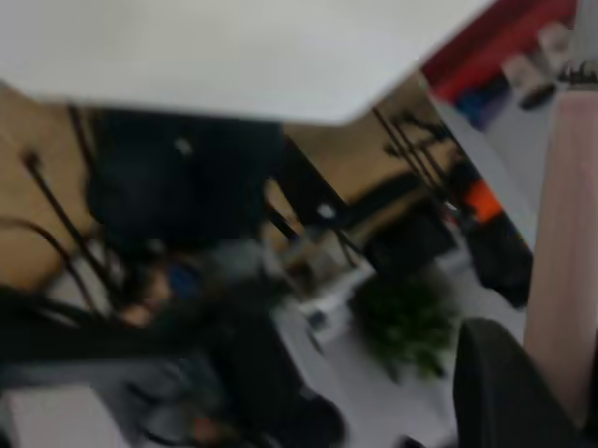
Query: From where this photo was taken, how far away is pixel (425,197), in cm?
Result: 262.1 cm
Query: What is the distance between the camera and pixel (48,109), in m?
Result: 1.371 m
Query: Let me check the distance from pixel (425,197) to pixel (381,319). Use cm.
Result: 138.2 cm
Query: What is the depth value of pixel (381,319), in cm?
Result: 378.5 cm
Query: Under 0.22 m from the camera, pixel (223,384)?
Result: nope
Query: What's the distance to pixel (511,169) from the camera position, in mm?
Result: 1381 mm
